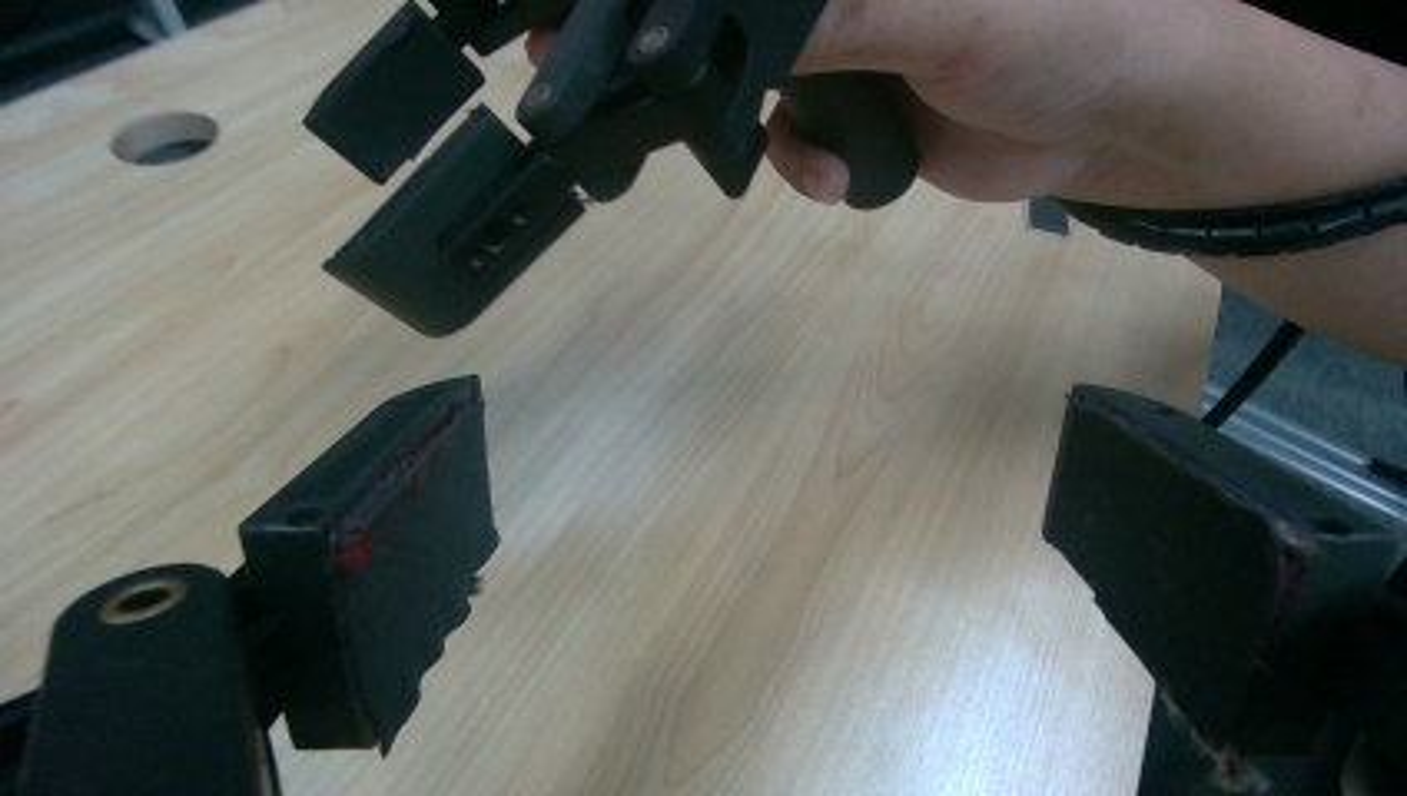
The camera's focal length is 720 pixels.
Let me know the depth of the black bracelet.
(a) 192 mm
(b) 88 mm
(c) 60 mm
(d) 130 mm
(a) 192 mm
